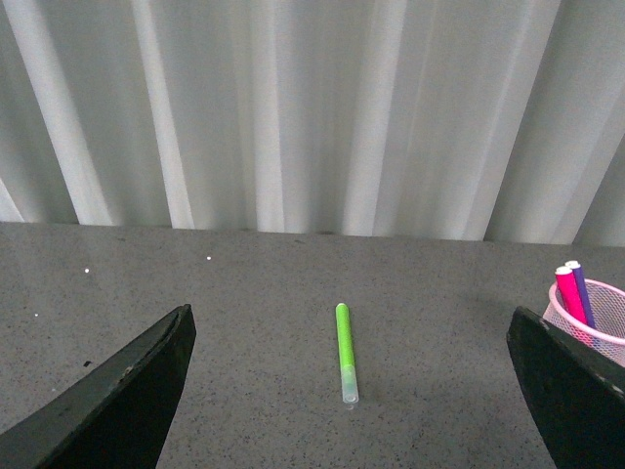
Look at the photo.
> What depth would a depth sensor at the camera report for pixel <540, 353>, in centimetres?
8.6 cm.
> Under 80 cm from the camera, pixel <482, 157>? Reply YES or NO.
YES.
> depth from camera for pixel <479, 179>
[centimetres]
59.4 cm.
> the depth at pixel <324, 164>, in centimetres?
63.2 cm.
> For this image, determine the depth of pixel <605, 307>. [centimetres]
41.9 cm.
> what is distance of pixel <583, 264> to the camera
[centimetres]
61.9 cm.
> What distance separates pixel <444, 115> from the camera, in centimetres?
59.0 cm.
